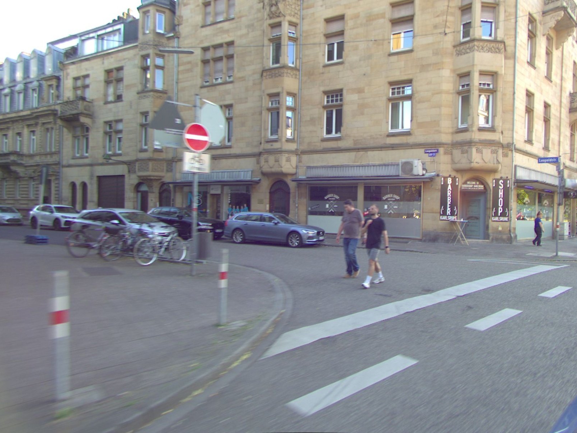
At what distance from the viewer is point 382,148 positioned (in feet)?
58.3

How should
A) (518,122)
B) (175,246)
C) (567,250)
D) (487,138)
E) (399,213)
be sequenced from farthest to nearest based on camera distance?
(399,213) > (518,122) > (487,138) > (567,250) > (175,246)

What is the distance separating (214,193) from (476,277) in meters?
18.1

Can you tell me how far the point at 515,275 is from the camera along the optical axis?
27.5 feet

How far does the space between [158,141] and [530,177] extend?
54.9 feet

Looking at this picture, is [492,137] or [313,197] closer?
[492,137]

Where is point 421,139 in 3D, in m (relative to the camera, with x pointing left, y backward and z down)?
(-6.37, -16.83, -3.57)

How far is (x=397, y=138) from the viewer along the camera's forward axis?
57.0 ft

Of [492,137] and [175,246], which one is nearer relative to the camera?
[175,246]

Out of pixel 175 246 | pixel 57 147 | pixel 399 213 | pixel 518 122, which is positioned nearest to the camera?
pixel 175 246

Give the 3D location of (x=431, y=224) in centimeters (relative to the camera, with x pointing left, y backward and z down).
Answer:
(-680, -1667, 35)

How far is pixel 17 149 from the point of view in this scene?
34590 mm

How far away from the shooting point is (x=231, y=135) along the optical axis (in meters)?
22.3

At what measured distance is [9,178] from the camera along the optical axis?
34.7m

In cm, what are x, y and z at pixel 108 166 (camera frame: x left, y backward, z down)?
(1370, -2800, -364)

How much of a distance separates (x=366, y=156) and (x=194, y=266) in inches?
466

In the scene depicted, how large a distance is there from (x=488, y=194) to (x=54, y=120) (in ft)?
109

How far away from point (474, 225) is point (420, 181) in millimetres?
3822

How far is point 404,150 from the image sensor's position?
1723 cm

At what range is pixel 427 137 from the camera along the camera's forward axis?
16692 millimetres

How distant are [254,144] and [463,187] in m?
11.8

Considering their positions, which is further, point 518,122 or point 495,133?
point 518,122

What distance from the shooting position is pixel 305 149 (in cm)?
1980
